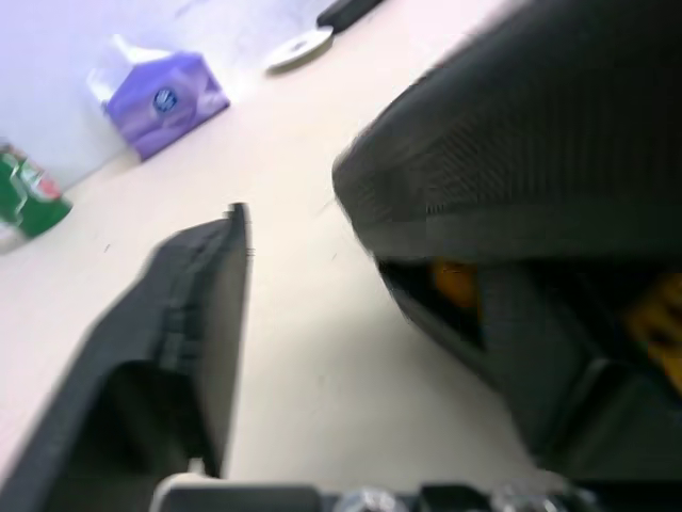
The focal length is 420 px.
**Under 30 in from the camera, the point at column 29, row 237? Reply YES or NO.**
YES

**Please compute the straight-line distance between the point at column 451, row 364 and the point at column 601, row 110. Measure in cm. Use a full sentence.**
In the real scene, the point at column 451, row 364 and the point at column 601, row 110 are separated by 7.7 cm, point to point.

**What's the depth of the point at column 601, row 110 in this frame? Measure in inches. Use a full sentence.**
The z-distance from the camera to the point at column 601, row 110 is 1.9 in.

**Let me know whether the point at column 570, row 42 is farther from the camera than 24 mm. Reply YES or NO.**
YES

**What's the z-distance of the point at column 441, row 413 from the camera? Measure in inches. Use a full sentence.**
From the viewpoint of this photo, the point at column 441, row 413 is 3.9 in away.

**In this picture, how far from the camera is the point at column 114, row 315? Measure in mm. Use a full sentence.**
The camera is separated from the point at column 114, row 315 by 63 mm.

